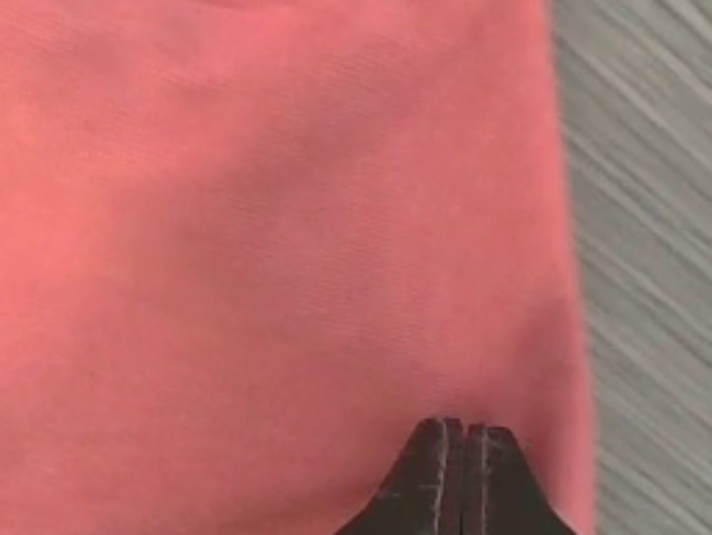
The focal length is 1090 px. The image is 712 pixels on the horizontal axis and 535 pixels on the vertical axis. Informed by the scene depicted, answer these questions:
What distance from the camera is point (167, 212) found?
0.470 ft

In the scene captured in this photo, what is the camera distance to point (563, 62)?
0.156 m

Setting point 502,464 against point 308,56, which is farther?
point 308,56

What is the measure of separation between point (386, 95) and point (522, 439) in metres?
0.052

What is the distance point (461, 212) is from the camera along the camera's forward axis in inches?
5.96

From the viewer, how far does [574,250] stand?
157 mm

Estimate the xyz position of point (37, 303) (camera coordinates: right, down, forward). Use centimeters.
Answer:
(-3.9, 0.5, 14.1)

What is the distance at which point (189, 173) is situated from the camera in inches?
5.65

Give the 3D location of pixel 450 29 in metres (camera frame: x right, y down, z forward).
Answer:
(0.013, -0.033, 0.150)

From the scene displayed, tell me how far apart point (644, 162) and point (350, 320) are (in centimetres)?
5.0

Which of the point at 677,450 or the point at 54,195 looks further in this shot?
the point at 677,450

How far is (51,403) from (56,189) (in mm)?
27

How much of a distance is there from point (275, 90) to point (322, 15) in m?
0.012

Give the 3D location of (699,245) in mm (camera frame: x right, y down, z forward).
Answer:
(53, -3, 162)

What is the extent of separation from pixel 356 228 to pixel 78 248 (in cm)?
3.5

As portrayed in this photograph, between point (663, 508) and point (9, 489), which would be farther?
point (663, 508)

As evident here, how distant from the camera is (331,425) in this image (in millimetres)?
149

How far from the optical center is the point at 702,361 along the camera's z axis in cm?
16.2

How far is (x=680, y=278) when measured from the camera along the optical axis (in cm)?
16.1

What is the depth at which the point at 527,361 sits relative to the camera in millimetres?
154
